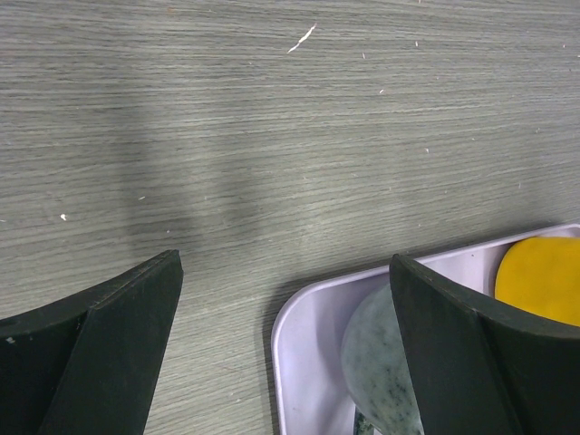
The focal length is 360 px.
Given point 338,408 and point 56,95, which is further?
point 338,408

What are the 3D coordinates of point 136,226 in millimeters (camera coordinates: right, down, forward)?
(-79, 4, 183)

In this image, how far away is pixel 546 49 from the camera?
0.28 meters

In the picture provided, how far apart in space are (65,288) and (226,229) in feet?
0.28

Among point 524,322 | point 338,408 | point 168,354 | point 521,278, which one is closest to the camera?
point 524,322

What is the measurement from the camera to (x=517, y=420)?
0.07 m

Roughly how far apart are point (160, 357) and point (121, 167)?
9.9 centimetres

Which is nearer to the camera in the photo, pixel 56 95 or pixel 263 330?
pixel 56 95

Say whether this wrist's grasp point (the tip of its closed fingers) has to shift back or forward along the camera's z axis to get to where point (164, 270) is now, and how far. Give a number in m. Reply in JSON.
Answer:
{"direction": "back", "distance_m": 0.021}

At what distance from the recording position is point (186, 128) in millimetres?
186

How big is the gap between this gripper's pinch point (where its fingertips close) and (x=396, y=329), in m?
0.07

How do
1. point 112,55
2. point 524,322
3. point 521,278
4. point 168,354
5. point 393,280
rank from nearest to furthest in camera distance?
1. point 524,322
2. point 393,280
3. point 112,55
4. point 168,354
5. point 521,278

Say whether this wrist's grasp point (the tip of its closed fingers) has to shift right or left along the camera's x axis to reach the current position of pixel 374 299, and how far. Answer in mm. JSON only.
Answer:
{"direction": "right", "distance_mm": 50}

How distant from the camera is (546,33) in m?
0.28

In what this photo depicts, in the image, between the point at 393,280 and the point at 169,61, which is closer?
the point at 393,280

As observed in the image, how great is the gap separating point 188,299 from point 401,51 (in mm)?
203

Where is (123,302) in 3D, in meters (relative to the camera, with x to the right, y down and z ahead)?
(-0.045, 0.023, 0.096)

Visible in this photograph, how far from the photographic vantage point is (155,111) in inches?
7.08

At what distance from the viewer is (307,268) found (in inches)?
8.80

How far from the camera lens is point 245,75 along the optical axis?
7.66 inches

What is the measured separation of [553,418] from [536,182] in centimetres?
29.0

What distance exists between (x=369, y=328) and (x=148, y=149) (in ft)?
0.49

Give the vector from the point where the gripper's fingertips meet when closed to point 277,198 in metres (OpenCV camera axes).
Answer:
(-0.005, -0.029, 0.061)

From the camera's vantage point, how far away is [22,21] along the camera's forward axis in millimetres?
155

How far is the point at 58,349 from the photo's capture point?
69 mm

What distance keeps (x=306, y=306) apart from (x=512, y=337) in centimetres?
16.2

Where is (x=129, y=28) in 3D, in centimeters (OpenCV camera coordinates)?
(-7.8, -9.3, 17.1)
